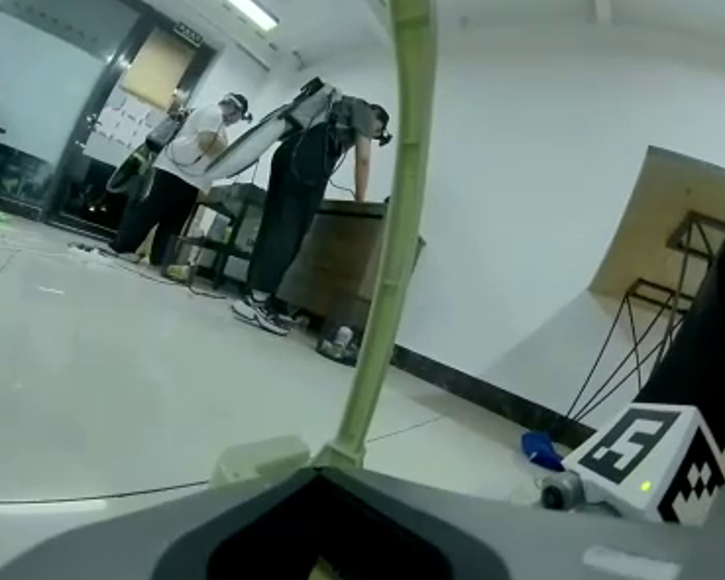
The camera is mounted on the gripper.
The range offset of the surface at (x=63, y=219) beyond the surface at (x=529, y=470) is 137.8 cm.
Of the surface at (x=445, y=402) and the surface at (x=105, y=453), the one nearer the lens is the surface at (x=105, y=453).
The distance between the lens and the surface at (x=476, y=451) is 61.7 cm.
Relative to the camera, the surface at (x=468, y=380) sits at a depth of 145.0 cm.
